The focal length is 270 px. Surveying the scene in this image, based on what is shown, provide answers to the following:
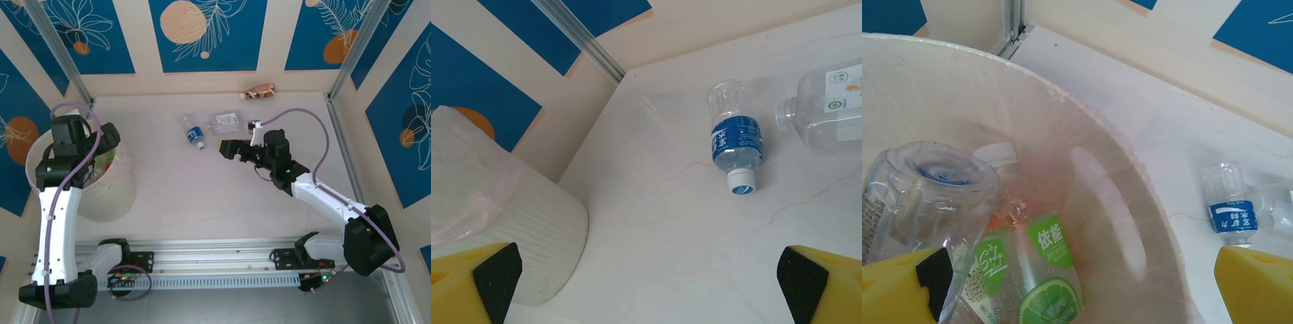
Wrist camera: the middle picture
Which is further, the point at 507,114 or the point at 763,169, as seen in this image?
the point at 507,114

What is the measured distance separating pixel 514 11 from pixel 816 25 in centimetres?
65.8

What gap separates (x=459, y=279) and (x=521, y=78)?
0.705m

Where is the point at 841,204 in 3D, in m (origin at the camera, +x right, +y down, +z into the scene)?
(0.194, 0.042, 0.258)

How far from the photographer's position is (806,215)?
27.3 cm

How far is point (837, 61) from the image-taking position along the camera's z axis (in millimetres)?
350

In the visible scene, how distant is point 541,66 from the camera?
2.302 ft

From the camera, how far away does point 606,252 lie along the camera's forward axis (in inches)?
17.07

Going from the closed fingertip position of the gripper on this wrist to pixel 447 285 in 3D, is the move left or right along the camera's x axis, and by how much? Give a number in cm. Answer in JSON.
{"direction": "left", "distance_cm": 4.9}

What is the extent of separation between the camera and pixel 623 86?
769 mm

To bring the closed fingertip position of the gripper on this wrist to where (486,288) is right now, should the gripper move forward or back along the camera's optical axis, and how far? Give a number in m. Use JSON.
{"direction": "back", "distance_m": 0.017}

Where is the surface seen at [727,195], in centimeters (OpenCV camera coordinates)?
(10.8, 4.4, 34.9)

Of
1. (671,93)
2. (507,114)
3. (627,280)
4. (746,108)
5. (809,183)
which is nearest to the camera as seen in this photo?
(809,183)

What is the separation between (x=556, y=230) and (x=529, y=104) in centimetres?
39.8

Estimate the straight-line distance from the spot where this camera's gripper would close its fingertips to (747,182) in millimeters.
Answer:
241

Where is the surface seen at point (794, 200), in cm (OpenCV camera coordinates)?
(16.5, 4.2, 29.0)

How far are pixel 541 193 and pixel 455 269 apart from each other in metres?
0.388

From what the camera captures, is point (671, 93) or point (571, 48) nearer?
point (671, 93)

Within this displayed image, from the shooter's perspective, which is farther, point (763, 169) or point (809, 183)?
point (763, 169)

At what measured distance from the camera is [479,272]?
74 mm

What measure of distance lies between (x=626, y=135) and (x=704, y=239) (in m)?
0.335

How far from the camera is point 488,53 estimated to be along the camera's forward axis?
0.620 meters

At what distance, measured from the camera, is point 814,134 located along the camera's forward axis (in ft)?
0.913

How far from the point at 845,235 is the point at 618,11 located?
2.033 feet

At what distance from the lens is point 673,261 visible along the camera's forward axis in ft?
1.136

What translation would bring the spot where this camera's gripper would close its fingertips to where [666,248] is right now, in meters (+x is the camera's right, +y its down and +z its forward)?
(0.028, 0.085, 0.270)

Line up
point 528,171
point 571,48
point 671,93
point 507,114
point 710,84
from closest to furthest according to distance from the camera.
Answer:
point 528,171
point 710,84
point 671,93
point 507,114
point 571,48
